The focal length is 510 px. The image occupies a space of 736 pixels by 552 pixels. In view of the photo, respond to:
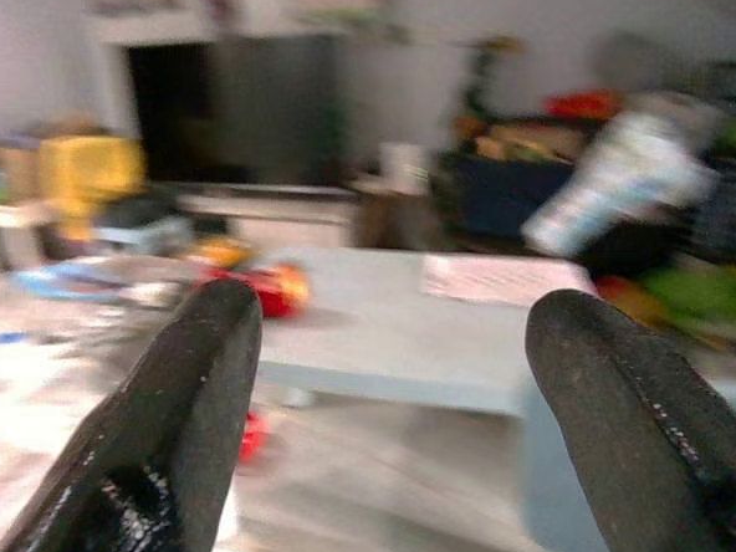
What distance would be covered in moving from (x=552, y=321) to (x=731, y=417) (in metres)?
0.035

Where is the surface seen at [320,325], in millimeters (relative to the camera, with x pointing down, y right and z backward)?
(88, -87, -911)

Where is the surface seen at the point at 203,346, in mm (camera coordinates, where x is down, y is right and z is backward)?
(10, -24, -73)

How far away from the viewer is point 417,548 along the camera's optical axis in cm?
97.8

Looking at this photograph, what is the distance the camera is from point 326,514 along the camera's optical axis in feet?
3.464

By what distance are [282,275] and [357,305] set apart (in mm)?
156

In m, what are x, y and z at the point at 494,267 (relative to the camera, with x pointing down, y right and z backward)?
(-0.018, 0.266, -1.073)

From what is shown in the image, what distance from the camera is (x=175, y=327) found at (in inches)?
3.09

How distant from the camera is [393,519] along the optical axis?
1043mm

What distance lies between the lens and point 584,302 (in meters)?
0.096

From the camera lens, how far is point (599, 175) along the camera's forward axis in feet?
4.054

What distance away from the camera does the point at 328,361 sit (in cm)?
82.9

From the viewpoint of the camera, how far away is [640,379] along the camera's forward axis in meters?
0.070

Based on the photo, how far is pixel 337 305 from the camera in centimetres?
96.0
